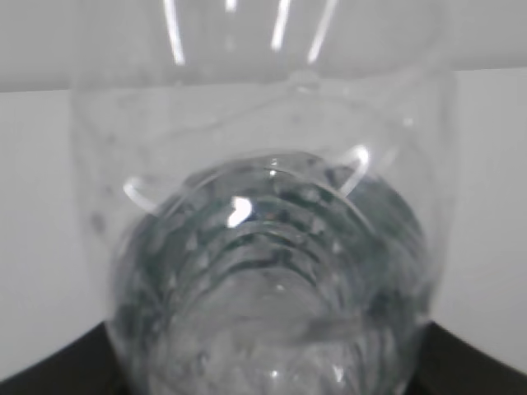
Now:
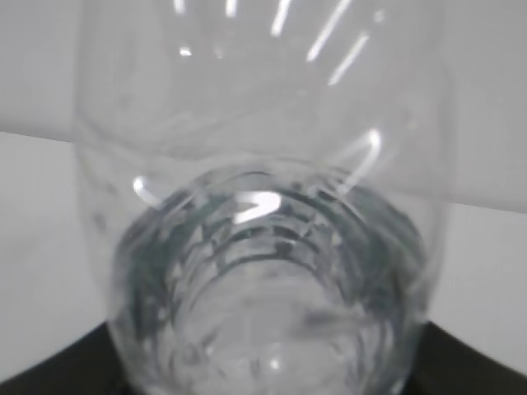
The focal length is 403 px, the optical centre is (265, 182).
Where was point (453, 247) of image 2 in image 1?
[455, 117]
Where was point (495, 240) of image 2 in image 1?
[511, 99]
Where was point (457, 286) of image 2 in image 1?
[470, 166]
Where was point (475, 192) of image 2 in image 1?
[472, 46]
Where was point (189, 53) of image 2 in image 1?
out of view
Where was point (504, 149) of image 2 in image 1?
out of view
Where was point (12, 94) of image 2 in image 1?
out of view
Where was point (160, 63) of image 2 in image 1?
out of view
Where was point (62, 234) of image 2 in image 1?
out of view
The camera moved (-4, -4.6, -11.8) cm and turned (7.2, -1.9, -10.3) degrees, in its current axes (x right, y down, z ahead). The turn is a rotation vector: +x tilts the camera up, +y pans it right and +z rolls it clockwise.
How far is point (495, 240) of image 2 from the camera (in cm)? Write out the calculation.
Match in image 1: (511, 99)
Lens distortion: small
Corrected for the turn = (511, 99) rotated by (-7.2, 1.9, 10.3) degrees = (533, 196)
Shift in y = 196 - 240 = -44 px
Pixels from centre = 196 - 182 = 14 px
Depth = (focal length × move down - pixels from centre × move ahead) / shift = (403 × (-4.6) - 14 × (-11.8)) / (-44) = (-1853.8 - (-165.2)) / (-44) = -1688.6 / (-44) = 38.4 cm
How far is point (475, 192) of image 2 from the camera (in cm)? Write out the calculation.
Match in image 1: (472, 46)
Lens distortion: small
Corrected for the turn = (472, 46) rotated by (-7.2, 1.9, 10.3) degrees = (499, 138)
Shift in y = 138 - 192 = -54 px
Pixels from centre = 138 - 182 = -44 px
Depth = (focal length × move down - pixels from centre × move ahead) / shift = (403 × (-4.6) - (-44) × (-11.8)) / (-54) = (-1853.8 - 519.2) / (-54) = -2373 / (-54) = 43.9 cm
